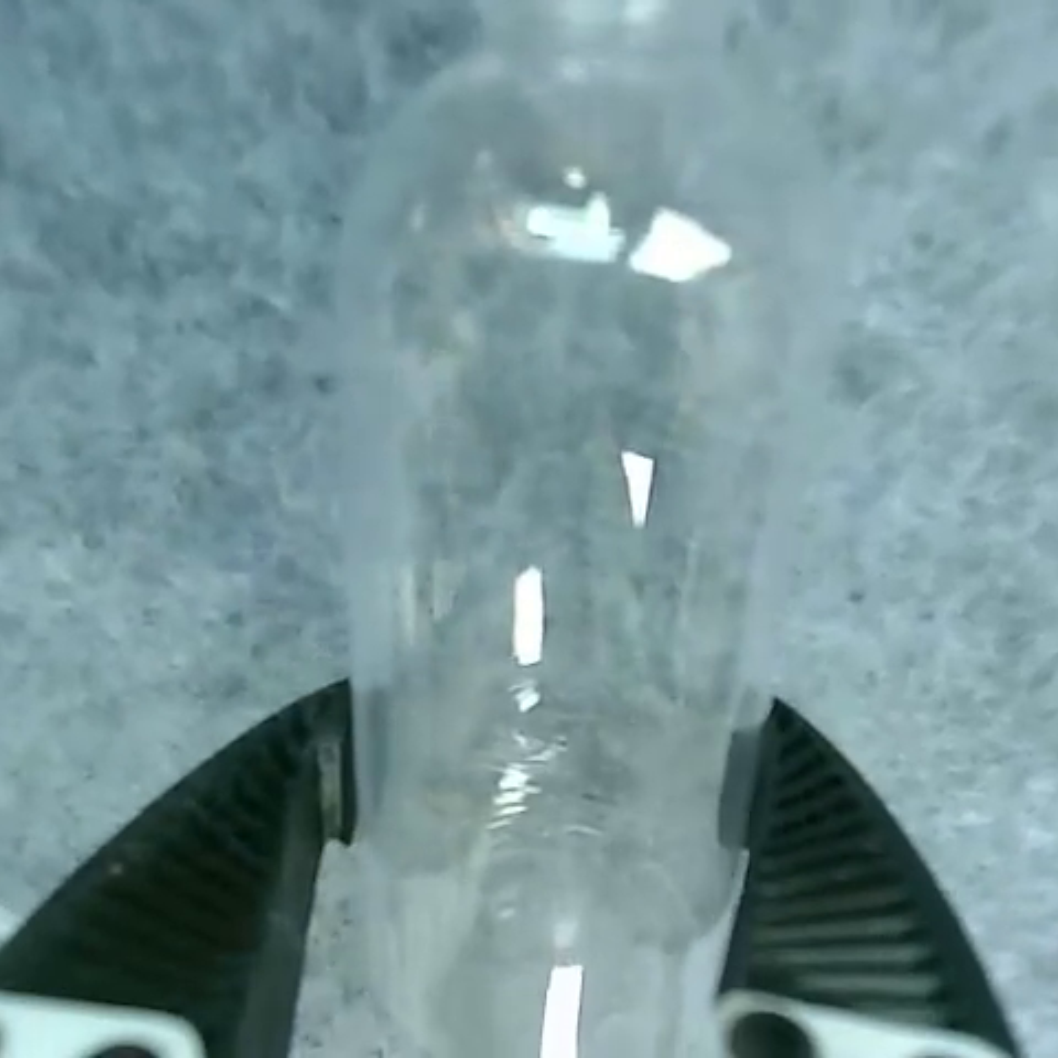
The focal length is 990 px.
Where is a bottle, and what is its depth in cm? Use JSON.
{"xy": [580, 265], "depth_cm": 9.8}
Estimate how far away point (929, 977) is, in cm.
7.9
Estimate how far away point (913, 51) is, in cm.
9.3
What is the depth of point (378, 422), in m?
0.109
